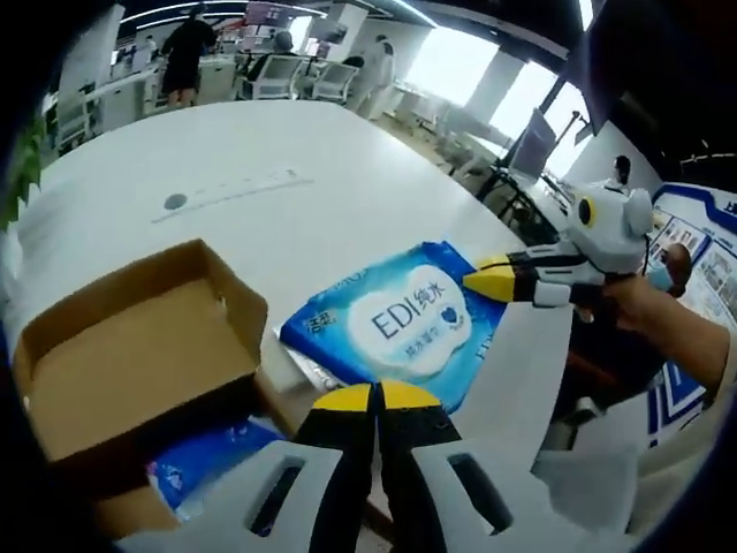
the large white table near column 299, row 138 camera range (centimeters)	50.3
pixel column 341, row 303 depth estimate (centimeters)	15.6
range to pixel column 428, row 205 (centimeters)	49.4
